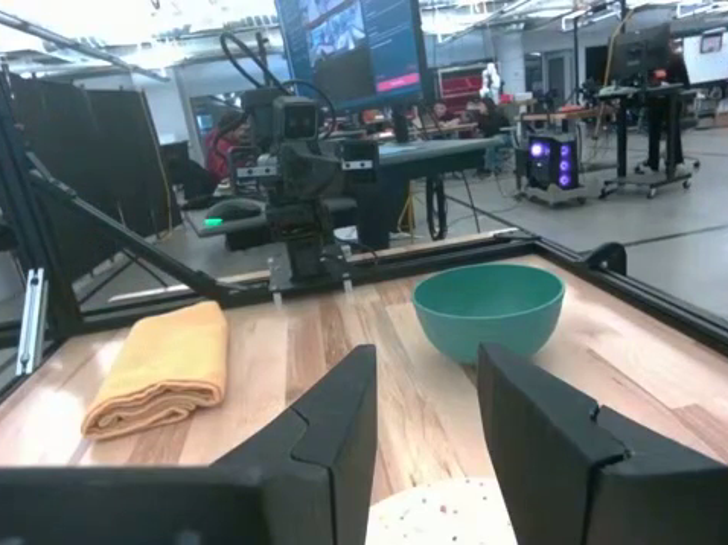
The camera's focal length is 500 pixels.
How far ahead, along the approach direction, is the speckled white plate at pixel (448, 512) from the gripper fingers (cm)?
About 14.9 cm.
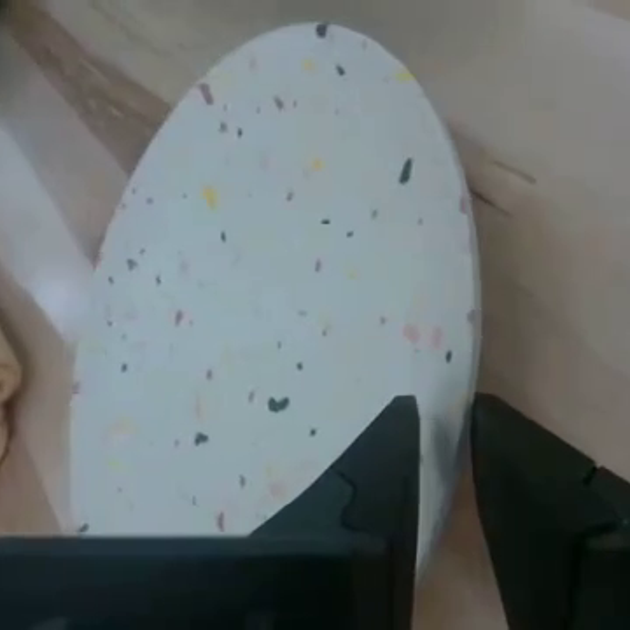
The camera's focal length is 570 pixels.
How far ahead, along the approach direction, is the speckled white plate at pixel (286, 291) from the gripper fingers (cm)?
About 6.4 cm.
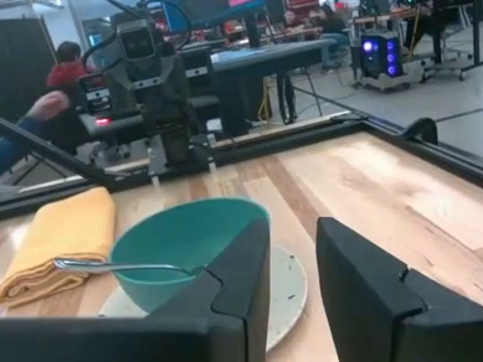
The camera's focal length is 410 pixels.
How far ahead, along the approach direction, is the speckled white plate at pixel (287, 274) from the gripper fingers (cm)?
About 24.4 cm.
